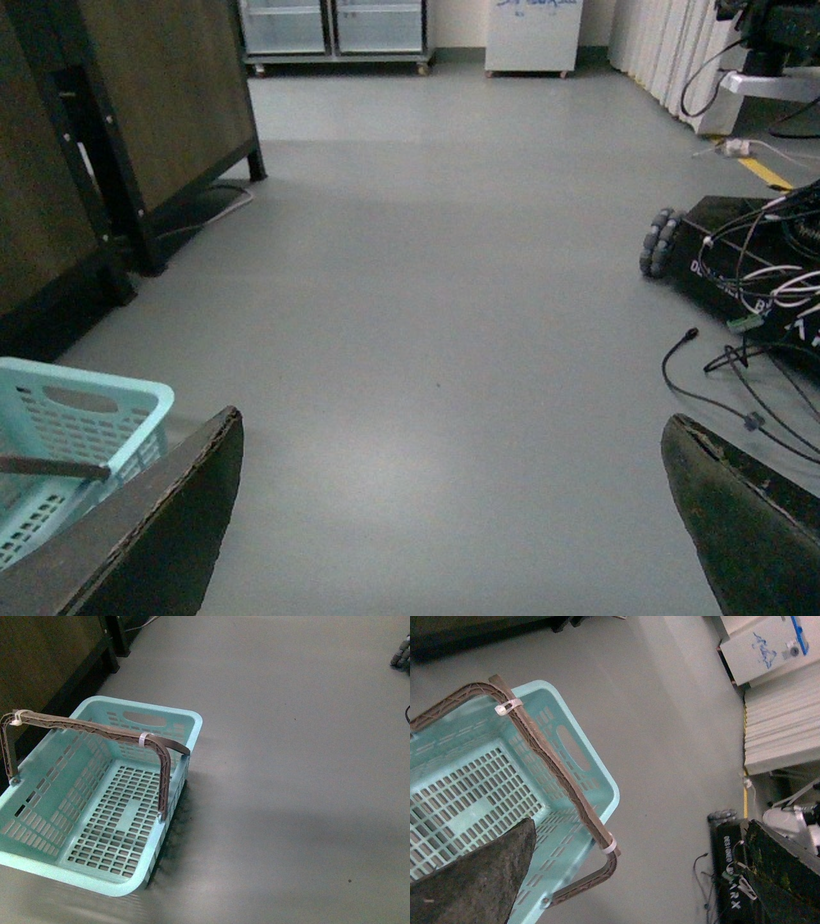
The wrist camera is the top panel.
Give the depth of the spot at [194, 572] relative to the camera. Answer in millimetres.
82 millimetres.
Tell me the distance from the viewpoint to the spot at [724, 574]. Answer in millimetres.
82 millimetres.
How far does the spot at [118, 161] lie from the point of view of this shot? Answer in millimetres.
1069 millimetres.
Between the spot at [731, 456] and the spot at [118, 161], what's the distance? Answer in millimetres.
1240 millimetres.
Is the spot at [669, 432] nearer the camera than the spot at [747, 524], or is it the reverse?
The spot at [747, 524].
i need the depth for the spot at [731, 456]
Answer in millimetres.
83 millimetres.
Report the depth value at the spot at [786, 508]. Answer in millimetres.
72 millimetres.
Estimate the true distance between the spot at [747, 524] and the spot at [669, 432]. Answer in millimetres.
22 millimetres.
